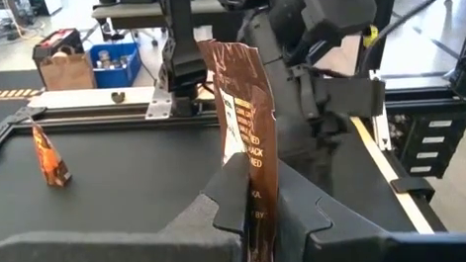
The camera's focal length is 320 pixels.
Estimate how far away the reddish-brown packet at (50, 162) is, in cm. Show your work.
Real size ≈ 11.5 cm
Endpoints: (32, 123), (61, 186)
Apparent size = sqrt((61 - 32)^2 + (186 - 123)^2) = 69 px
Depth = focal length * real size / apparent size = 320 * 11.5 / 69 = 53.3 cm
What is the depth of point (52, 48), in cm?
237.8
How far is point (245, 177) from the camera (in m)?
0.085
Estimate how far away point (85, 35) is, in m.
3.582
